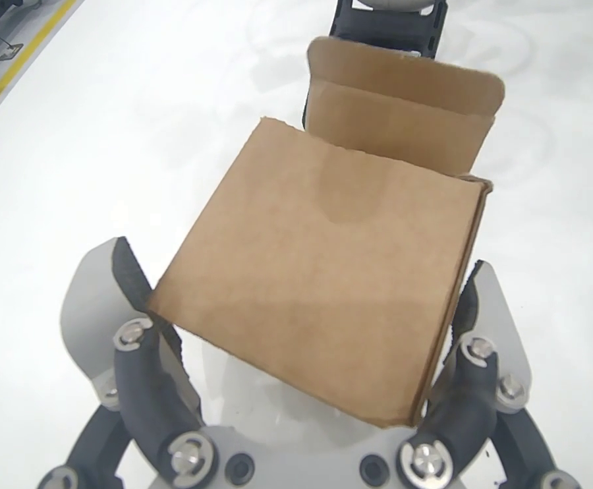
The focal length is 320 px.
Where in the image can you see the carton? x=329, y=263
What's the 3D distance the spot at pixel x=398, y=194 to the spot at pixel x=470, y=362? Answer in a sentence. It's about 53 mm.
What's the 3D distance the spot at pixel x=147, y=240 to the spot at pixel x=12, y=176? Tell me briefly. About 145 mm, straight-line.
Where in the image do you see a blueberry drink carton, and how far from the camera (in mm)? I don't see any blueberry drink carton in this image.
